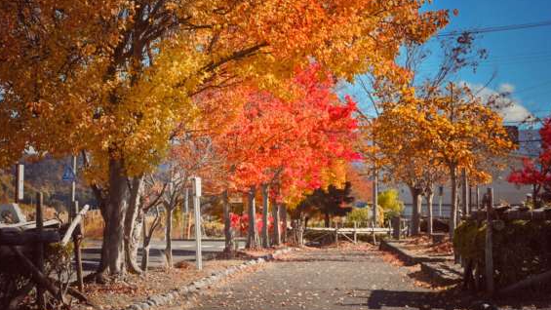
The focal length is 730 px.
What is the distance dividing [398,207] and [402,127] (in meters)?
53.4

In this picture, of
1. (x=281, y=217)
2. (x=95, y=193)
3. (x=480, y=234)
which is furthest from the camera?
(x=281, y=217)

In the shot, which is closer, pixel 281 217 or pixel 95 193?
pixel 95 193

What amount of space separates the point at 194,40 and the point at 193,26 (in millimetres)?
285

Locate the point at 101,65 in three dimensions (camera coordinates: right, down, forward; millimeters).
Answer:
(-2993, -1539, 12616)

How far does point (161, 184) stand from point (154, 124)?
41.3 ft

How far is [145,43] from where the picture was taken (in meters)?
15.1

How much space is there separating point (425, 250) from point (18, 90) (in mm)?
21861

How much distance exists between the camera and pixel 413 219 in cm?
4294

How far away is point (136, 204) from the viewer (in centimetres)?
1740

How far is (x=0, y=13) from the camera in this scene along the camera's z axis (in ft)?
40.1

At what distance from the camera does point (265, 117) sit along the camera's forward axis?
87.2 feet

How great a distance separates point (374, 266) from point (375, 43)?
1158cm

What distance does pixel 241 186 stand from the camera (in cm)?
2994

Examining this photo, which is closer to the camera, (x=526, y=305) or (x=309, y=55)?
(x=526, y=305)

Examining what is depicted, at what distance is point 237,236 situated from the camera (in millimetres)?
56348

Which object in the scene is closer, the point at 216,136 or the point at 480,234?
the point at 480,234

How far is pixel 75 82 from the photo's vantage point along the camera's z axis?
39.8ft

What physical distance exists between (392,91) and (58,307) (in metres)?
20.2

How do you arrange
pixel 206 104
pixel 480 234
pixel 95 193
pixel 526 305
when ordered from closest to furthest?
pixel 526 305, pixel 480 234, pixel 95 193, pixel 206 104

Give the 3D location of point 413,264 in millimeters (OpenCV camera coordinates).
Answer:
(4777, 3784, 25161)

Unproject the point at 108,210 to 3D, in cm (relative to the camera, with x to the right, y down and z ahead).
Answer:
(-359, 119, 1575)

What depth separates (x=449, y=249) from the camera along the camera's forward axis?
28.1m
